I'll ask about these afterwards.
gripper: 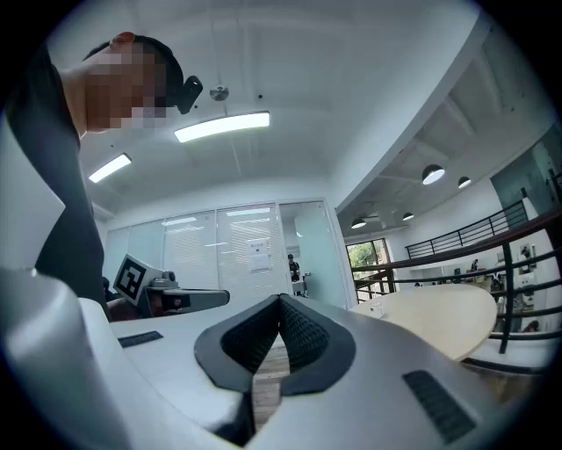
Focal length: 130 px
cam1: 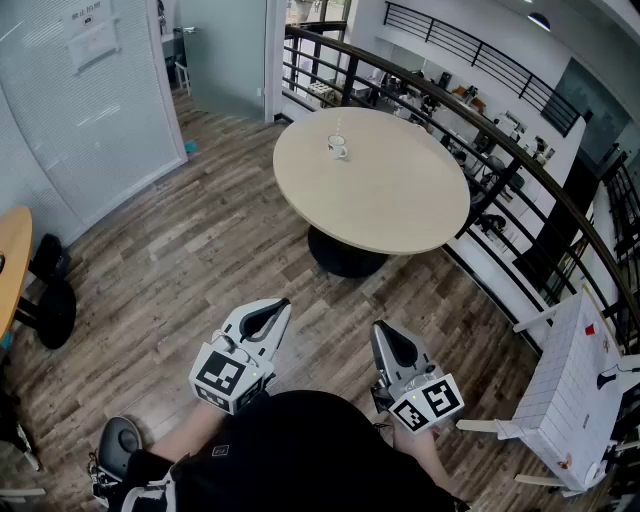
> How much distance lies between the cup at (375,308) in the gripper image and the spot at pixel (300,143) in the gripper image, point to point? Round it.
Approximately 2.9 metres.
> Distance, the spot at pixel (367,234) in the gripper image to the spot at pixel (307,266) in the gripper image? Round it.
Approximately 4.1 metres.
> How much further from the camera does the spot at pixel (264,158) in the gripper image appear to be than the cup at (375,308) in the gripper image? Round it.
Approximately 2.0 metres.
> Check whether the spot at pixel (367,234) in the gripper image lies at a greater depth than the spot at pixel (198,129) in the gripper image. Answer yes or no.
Yes.
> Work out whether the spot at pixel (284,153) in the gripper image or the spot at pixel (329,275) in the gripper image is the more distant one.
The spot at pixel (284,153) in the gripper image.
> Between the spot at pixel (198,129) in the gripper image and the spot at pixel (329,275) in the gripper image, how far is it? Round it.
Approximately 3.0 metres.
